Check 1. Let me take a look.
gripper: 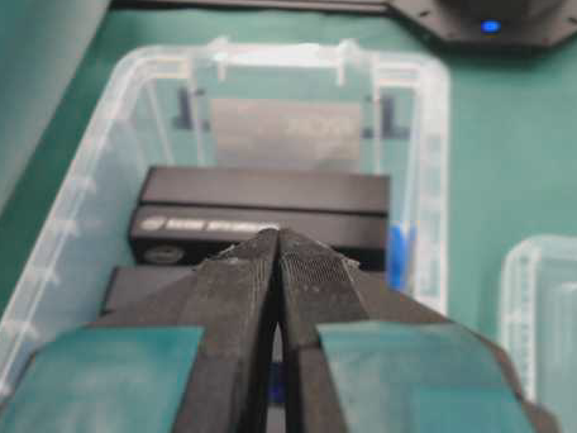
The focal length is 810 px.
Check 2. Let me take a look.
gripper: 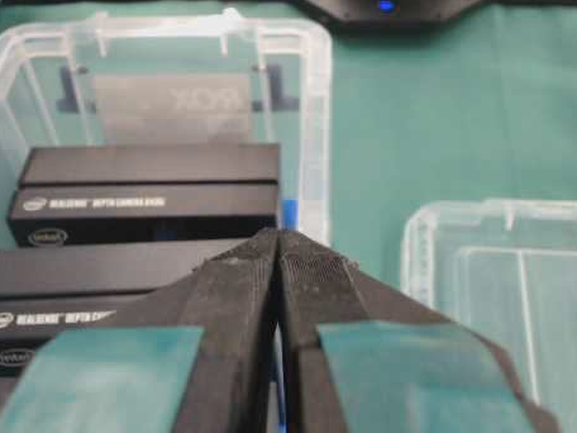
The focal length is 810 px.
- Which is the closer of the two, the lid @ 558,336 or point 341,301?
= point 341,301
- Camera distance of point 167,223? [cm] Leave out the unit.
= 41.4
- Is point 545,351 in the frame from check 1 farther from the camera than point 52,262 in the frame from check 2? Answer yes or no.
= Yes
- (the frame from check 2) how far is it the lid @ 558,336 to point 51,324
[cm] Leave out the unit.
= 29.3
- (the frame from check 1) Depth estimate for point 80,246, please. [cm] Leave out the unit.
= 39.4
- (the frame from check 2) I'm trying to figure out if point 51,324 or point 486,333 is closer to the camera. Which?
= point 51,324
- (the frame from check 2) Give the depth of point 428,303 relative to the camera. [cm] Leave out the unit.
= 48.9
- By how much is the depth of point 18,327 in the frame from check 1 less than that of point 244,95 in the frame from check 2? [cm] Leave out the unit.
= 12.5
